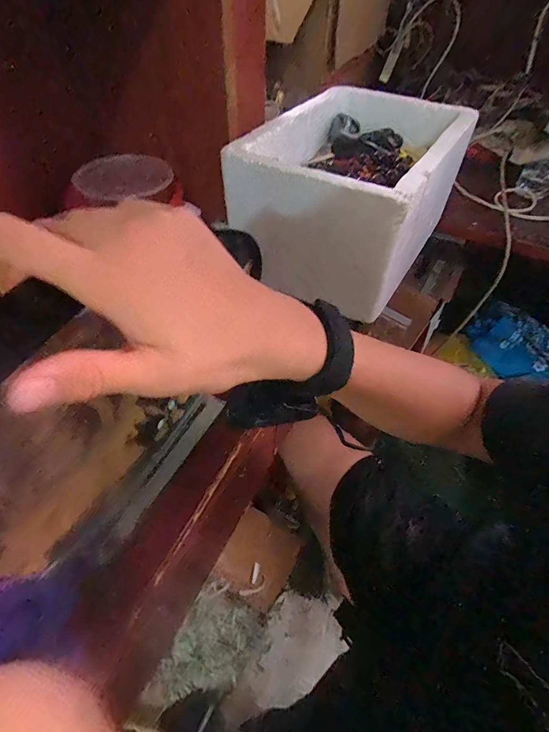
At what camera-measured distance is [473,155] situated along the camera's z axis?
796mm

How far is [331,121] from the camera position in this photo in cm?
60.4

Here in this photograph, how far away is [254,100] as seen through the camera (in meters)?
0.548

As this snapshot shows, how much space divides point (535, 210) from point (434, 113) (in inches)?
11.95

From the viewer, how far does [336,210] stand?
411mm

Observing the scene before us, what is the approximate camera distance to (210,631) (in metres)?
0.533

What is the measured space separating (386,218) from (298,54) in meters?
0.612

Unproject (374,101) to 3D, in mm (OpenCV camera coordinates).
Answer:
(152, -400, 572)

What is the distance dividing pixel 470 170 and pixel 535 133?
0.453 feet

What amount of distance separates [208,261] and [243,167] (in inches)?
10.95

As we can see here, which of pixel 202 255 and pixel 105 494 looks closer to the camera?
pixel 202 255

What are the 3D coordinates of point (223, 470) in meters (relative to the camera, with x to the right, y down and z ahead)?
(-0.051, 0.105, 0.380)

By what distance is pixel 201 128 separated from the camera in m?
0.533

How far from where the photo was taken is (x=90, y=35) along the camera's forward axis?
0.485 meters

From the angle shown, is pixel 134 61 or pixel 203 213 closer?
pixel 134 61

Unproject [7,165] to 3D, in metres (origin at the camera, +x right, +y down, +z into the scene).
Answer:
(-0.415, -0.313, 0.589)

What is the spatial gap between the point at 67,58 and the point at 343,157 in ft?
1.312

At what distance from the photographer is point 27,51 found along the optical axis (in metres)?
0.504

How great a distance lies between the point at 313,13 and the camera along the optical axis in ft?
2.260

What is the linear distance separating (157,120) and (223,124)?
107 mm

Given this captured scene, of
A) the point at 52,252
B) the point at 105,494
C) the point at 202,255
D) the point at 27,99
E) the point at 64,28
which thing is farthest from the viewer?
the point at 27,99

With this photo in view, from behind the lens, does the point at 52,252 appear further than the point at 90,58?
No

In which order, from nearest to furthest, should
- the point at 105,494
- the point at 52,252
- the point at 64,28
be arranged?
the point at 52,252, the point at 105,494, the point at 64,28
